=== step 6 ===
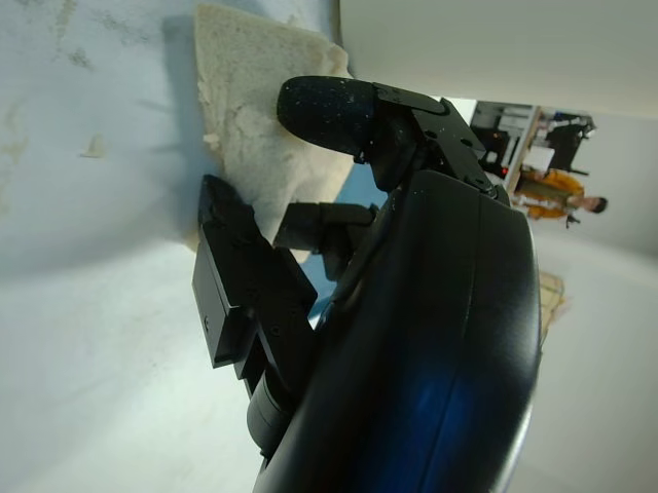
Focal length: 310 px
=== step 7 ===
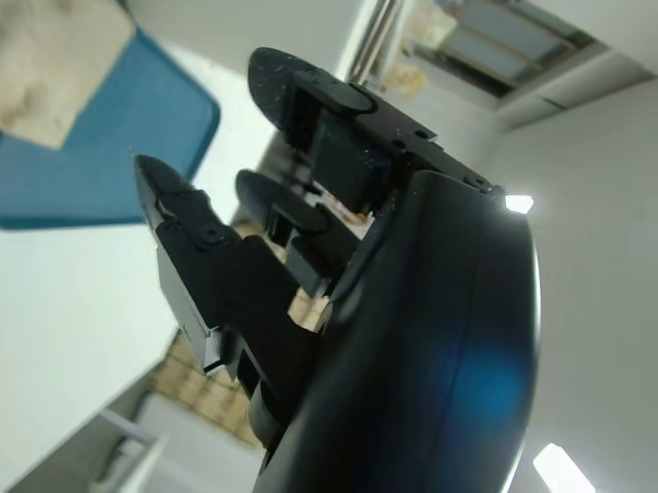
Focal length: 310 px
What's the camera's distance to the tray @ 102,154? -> About 26 cm.
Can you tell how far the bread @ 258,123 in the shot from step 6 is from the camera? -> It's 12 cm away.
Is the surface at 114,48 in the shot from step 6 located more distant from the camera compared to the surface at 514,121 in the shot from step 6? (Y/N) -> N.
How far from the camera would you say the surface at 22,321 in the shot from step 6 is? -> It's 10 cm away.
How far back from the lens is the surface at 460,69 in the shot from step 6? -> Roughly 15 cm from the viewpoint.
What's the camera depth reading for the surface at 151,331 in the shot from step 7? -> The depth is 58 cm.
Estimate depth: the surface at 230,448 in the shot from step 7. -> 308 cm from the camera.
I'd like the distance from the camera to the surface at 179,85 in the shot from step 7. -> 30 cm, roughly.
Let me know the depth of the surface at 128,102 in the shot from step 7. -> 26 cm or so.
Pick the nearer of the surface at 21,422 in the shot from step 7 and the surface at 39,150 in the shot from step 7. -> It looks like the surface at 39,150 in the shot from step 7 is nearer.
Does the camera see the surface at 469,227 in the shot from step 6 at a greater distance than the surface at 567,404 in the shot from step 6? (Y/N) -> N.
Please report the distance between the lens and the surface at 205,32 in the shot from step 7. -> It's 20 cm away.
